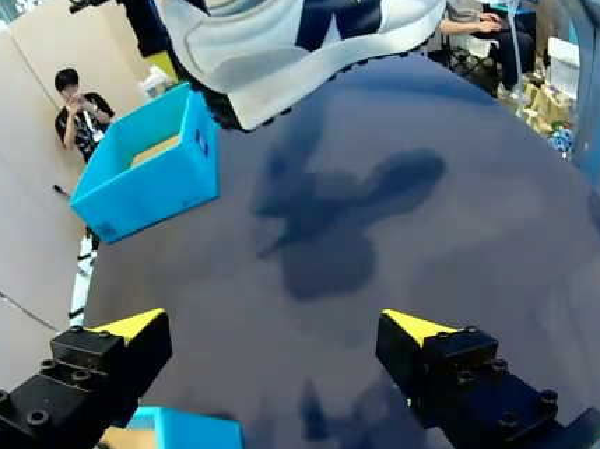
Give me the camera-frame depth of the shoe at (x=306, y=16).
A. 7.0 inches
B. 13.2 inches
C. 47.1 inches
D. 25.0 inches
A
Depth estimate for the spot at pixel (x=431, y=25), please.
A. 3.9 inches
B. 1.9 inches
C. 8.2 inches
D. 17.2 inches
C
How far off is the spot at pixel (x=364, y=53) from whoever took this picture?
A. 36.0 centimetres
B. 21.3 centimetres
B
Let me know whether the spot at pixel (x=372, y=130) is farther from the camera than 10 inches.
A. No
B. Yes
B
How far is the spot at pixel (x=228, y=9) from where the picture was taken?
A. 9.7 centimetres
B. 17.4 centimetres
B
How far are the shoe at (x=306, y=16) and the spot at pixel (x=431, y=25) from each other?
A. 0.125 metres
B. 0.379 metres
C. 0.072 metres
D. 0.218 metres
A
